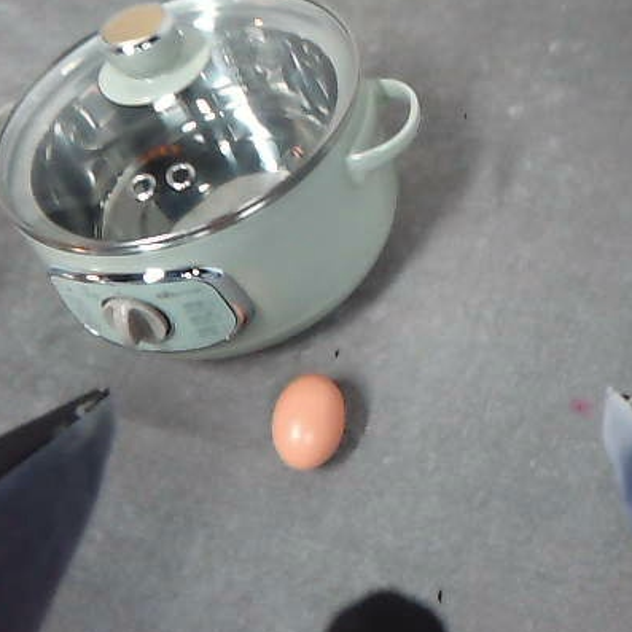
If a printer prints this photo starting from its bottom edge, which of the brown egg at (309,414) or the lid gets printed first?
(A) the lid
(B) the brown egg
(B) the brown egg
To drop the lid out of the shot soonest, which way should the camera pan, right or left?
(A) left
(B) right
(B) right
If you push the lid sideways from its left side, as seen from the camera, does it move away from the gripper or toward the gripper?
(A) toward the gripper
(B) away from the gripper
(A) toward the gripper
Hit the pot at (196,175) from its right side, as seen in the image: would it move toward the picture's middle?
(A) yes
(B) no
(B) no
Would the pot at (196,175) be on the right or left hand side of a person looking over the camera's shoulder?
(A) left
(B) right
(A) left
